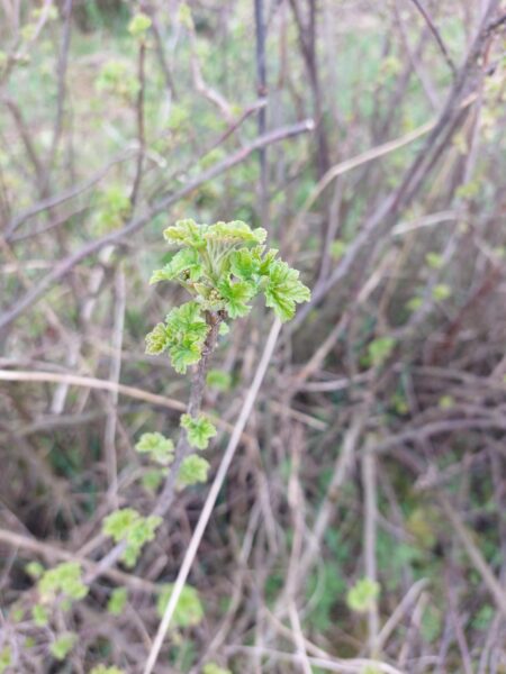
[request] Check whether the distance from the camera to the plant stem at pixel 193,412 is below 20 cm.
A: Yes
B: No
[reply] B
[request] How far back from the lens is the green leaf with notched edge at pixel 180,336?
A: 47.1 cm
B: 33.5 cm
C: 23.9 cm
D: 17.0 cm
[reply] B
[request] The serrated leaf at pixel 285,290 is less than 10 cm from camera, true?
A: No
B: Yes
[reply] A
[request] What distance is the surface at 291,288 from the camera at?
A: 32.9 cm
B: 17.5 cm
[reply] A
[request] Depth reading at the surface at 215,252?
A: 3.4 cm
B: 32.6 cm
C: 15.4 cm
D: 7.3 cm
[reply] B
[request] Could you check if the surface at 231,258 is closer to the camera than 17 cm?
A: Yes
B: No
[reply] B
